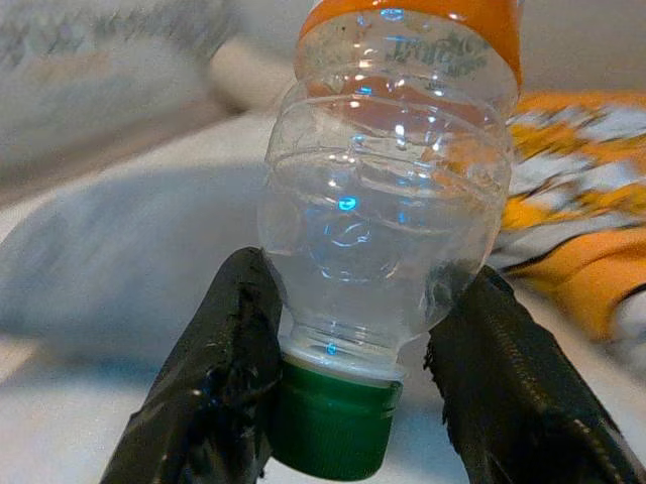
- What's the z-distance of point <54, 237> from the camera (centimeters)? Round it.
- 31 cm
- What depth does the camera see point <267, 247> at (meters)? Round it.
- 0.08 m
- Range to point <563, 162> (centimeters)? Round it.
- 66 cm
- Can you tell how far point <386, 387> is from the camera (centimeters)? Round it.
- 7 cm
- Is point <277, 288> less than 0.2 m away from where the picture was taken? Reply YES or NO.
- YES
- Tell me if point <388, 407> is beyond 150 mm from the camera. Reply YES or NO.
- NO
